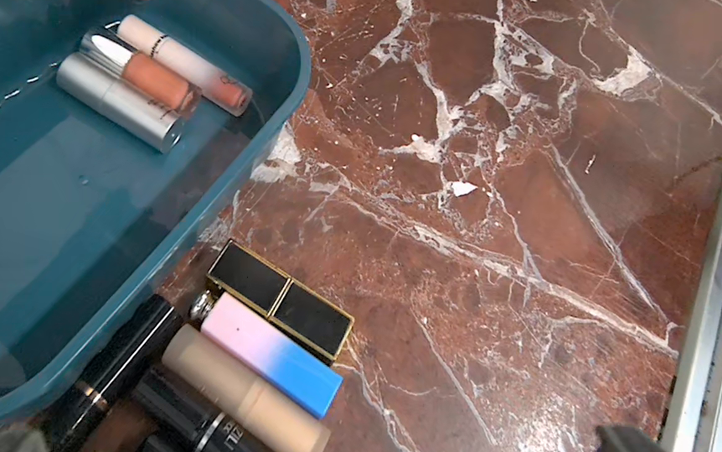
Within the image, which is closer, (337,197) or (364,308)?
(364,308)

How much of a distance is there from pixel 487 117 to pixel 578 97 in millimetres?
82

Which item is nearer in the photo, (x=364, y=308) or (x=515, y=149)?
(x=364, y=308)

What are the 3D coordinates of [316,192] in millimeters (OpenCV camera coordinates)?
(-28, -21, 340)

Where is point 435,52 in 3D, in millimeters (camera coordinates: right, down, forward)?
(54, -123, 413)

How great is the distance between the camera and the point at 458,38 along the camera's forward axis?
0.42 m

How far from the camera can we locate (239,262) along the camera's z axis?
0.29 meters

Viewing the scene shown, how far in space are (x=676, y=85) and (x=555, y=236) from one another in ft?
0.64

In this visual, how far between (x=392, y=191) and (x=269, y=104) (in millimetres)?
92

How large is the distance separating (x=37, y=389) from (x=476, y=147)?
0.28 m

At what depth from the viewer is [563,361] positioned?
335 millimetres

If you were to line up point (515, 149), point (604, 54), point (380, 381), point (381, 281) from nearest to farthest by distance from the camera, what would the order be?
point (380, 381), point (381, 281), point (515, 149), point (604, 54)

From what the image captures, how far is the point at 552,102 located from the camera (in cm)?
41.9

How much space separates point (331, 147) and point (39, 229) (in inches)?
6.77

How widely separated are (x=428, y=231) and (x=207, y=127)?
147 millimetres

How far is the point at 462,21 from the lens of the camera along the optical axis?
43.5 centimetres

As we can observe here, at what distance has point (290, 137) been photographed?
35.2cm

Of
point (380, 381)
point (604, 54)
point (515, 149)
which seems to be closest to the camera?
point (380, 381)

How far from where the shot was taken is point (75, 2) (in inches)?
12.35

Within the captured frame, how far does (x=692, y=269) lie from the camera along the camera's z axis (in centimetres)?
38.5

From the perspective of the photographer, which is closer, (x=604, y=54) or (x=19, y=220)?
(x=19, y=220)

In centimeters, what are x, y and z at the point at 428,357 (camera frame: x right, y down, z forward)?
(3.4, 6.3, 31.6)

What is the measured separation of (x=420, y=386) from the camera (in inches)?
12.18
